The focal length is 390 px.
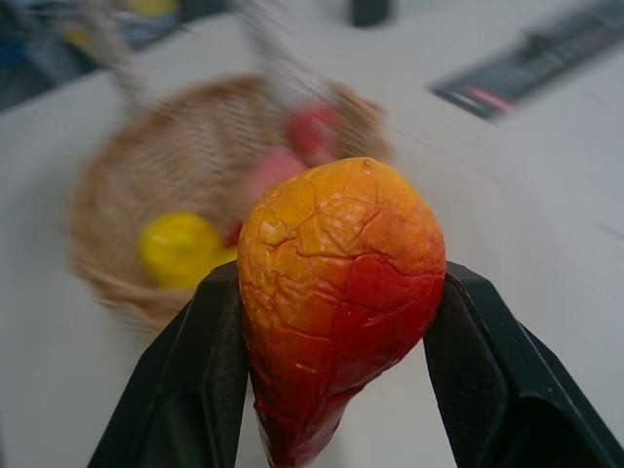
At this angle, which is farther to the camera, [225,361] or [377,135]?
[377,135]

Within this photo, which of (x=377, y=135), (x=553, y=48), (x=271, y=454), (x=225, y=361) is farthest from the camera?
(x=553, y=48)

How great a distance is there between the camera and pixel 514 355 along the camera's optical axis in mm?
61

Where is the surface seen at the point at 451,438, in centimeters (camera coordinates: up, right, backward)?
(-4.1, 2.9, -7.6)

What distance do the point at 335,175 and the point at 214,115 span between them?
0.888 feet

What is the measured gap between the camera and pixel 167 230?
0.236 meters

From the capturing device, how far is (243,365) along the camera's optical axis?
79 mm

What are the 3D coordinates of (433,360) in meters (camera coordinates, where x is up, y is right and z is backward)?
(-0.028, 0.028, -0.086)

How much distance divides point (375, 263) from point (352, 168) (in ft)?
0.070

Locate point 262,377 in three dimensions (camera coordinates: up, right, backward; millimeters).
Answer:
(-28, -9, -75)

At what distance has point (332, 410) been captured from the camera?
0.252 ft

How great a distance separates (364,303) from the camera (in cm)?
6.7

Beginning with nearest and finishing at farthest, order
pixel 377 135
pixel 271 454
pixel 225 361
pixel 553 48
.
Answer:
pixel 225 361 → pixel 271 454 → pixel 377 135 → pixel 553 48

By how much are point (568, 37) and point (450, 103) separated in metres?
0.176

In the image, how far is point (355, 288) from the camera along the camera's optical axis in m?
0.067

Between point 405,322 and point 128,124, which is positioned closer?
point 405,322

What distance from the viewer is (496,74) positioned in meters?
0.423

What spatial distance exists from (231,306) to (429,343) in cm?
4.6

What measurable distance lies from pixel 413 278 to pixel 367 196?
0.057 feet

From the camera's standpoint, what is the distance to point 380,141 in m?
0.258

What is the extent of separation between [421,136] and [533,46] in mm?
208

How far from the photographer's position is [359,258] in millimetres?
67

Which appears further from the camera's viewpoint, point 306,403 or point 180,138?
point 180,138
